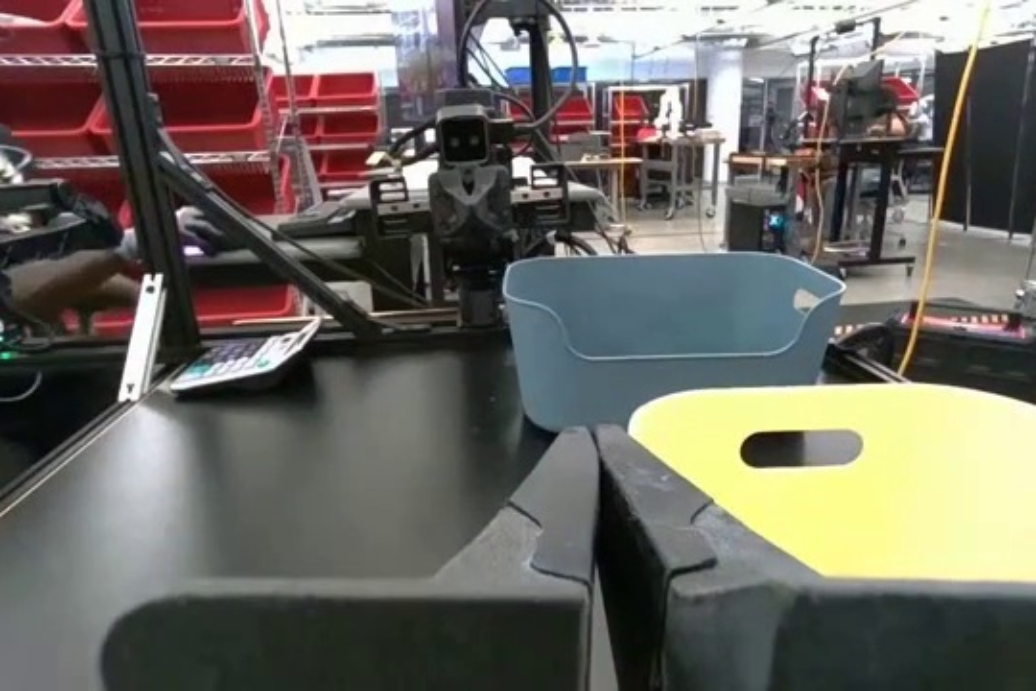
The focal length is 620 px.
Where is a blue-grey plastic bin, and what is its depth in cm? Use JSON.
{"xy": [635, 327], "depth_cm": 68.0}
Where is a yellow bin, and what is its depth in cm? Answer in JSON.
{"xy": [981, 496], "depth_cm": 31.0}
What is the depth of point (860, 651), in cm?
3.4
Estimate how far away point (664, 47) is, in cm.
493.8
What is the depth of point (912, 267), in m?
3.92
